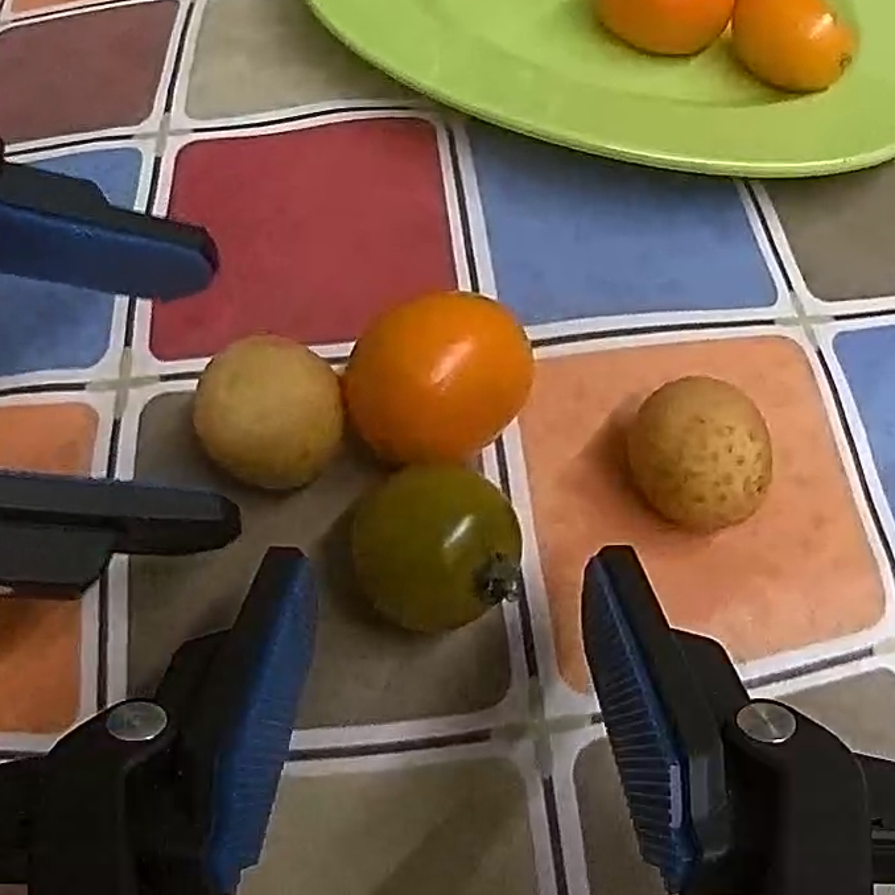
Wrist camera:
- grip width for the green tomato (m): 0.03
- depth of the green tomato (m): 0.12
- d(the green plate at [409, 23], the green tomato at [433, 544]) (m): 0.15
